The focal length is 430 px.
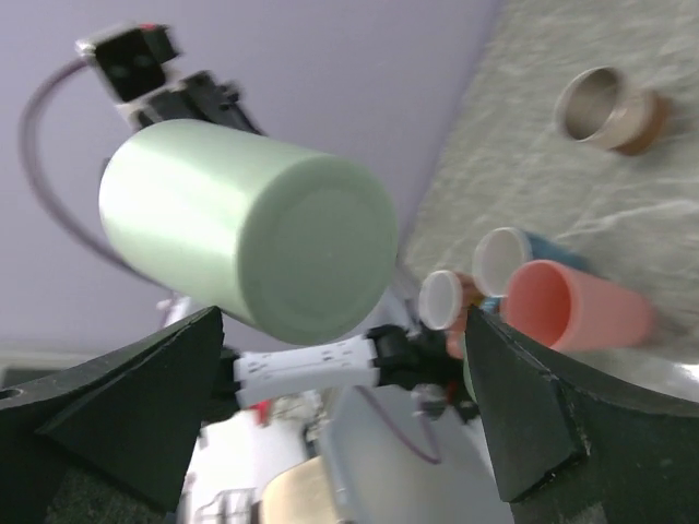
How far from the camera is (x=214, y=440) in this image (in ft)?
7.843

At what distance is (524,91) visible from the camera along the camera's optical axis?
0.640 m

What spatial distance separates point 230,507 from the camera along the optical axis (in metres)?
2.143

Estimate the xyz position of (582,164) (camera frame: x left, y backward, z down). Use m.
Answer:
(-0.280, -0.529, -0.119)

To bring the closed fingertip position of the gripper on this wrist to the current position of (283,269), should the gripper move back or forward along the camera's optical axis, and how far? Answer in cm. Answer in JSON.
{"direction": "back", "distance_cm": 2.1}

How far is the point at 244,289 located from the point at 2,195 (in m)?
0.745

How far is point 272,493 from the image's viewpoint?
5.123ft

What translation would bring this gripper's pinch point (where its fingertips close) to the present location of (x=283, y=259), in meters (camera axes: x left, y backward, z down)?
(0.017, 0.022, -0.019)

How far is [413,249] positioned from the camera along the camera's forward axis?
864mm

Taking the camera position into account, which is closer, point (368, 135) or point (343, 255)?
point (343, 255)

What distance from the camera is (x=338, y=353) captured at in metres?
0.619

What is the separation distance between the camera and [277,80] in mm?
695

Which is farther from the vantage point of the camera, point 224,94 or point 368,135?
point 368,135

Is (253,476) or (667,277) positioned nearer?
(667,277)

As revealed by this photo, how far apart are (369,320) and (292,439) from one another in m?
1.874

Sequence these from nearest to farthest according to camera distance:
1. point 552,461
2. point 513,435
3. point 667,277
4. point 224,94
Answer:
point 552,461, point 513,435, point 224,94, point 667,277

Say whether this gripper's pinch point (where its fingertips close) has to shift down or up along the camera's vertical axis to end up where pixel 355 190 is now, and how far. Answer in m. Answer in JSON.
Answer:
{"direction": "up", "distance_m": 0.040}

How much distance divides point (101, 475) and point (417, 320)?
0.745 metres

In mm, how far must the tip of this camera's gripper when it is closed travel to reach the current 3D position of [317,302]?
16

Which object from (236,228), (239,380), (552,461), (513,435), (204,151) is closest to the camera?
(552,461)

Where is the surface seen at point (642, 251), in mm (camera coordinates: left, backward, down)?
(-299, -445, -9)

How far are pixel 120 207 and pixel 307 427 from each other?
2.695 m

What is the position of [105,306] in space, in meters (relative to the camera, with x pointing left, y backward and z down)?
(0.464, -0.782, 0.085)

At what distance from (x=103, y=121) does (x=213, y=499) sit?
2.130 metres

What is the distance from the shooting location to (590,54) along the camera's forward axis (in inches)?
21.33

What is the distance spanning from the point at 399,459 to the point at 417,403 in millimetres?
127

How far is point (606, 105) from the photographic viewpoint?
18.00 inches
